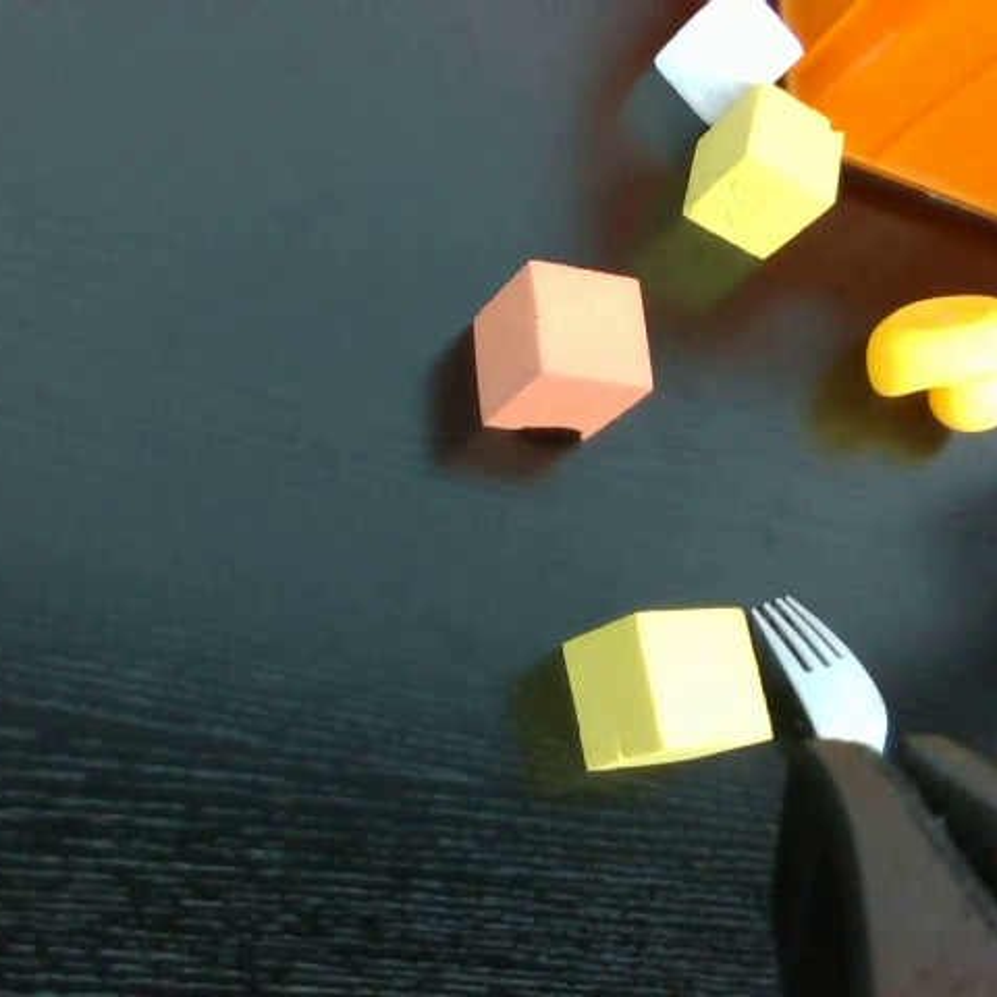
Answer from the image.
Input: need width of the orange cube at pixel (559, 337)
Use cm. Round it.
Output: 5
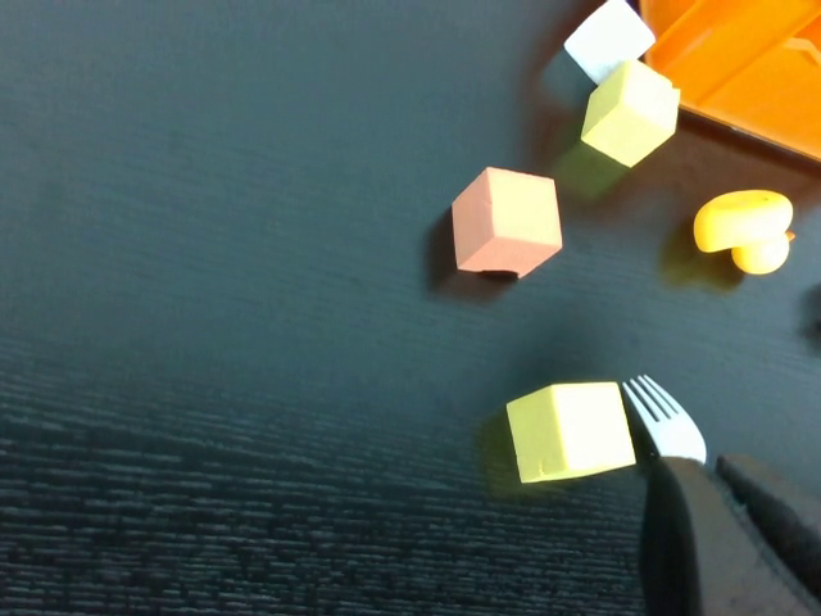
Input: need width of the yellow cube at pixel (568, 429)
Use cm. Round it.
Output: 5
